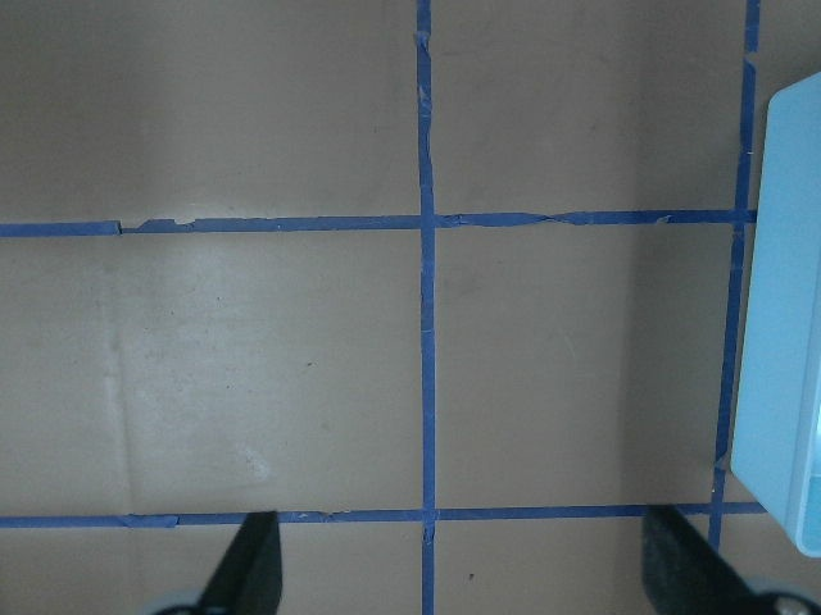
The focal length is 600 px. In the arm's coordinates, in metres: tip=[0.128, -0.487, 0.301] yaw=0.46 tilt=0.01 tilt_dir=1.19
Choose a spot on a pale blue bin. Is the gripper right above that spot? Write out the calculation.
Pale blue bin: pixel (776, 441)
Spot straight below the gripper: (426, 341)
Error right in the image ≈ 0.244 m
Error up in the image ≈ -0.071 m
Image right, in the arm's axes = (cos(yaw), sin(yaw)) = (cos(0.46), sin(0.46)) = (0.896, 0.444)
Image up, in the arm's axes = (-sin(yaw), cos(yaw)) = (-0.444, 0.896)
Move = error right × image right + error up × image up = 0.244 × (0.896, 0.444) + (-0.071) × (-0.444, 0.896) = (0.250, 0.045) m
Target = tip + move = (0.128, -0.487) + (0.250, 0.045) = (0.378, -0.442) m
Distance to move = √(0.250² + 0.045²) = 0.254 m
Lined up (within 0.02 m)? 0.254 ≥ 0.02, so no
